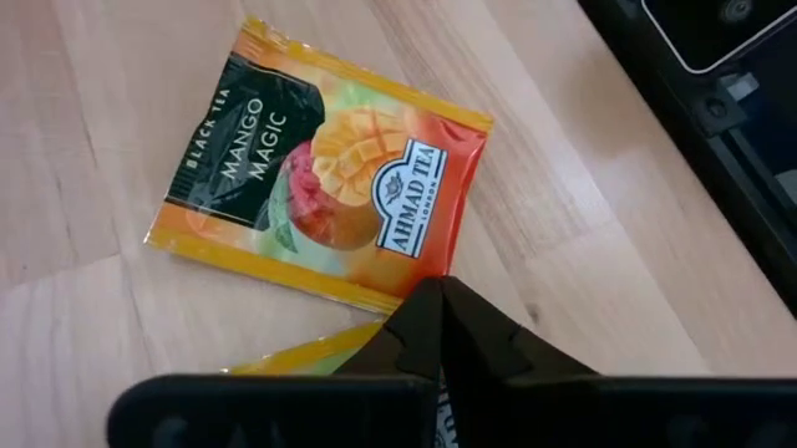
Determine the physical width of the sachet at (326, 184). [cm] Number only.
7.5
